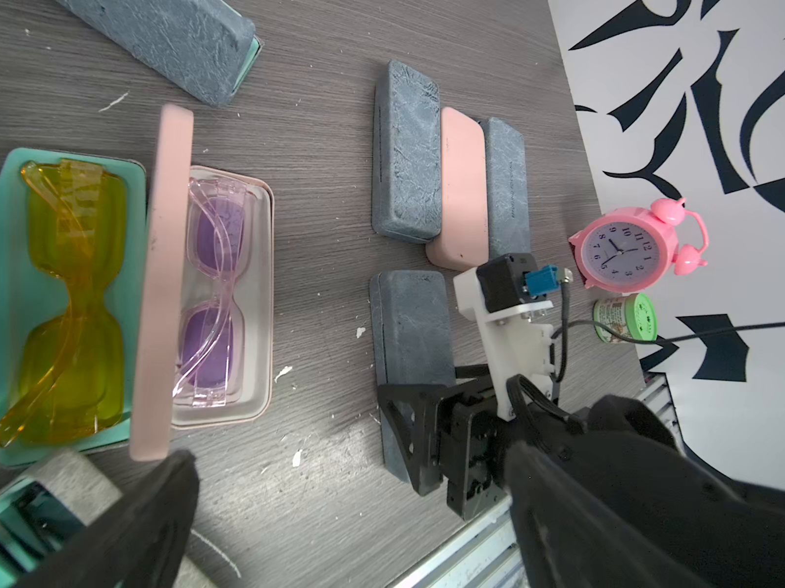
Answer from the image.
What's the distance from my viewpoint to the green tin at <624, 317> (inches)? 17.9
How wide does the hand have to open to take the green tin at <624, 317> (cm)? 7.9
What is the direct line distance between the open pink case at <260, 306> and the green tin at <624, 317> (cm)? 49.4
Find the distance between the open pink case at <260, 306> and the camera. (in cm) 25.1
